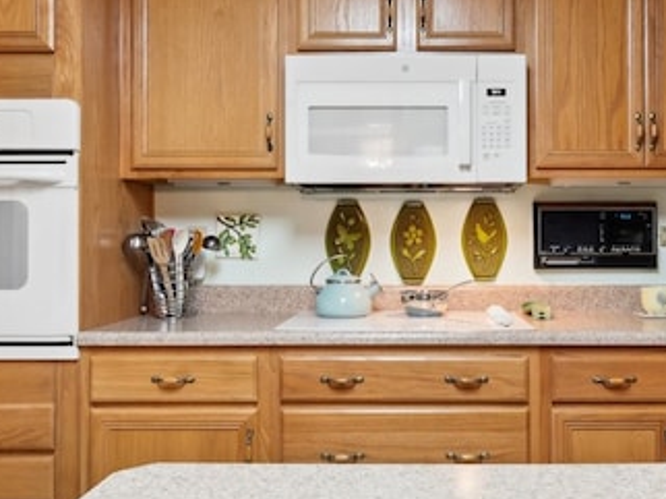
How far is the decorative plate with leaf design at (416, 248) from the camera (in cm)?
270.1
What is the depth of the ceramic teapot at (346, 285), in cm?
244.1
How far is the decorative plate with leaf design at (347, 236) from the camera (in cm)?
269.9
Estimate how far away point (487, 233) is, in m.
2.705
